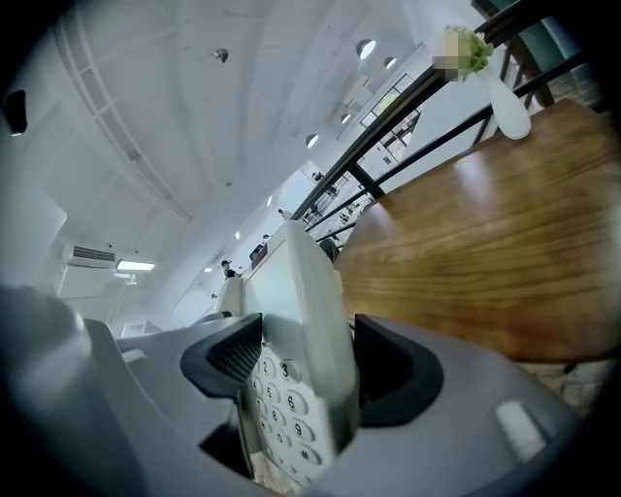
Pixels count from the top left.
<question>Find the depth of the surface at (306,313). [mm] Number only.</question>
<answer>73</answer>
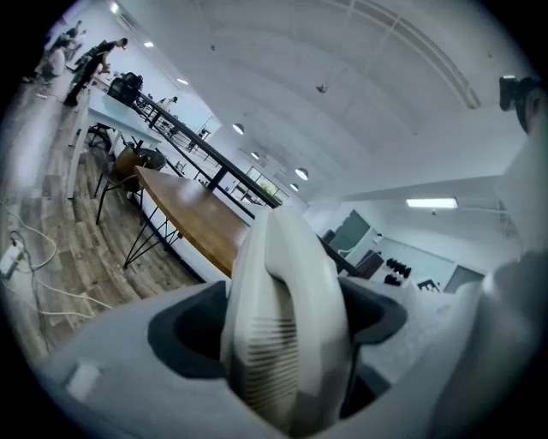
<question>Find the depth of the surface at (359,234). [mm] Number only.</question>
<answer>4824</answer>
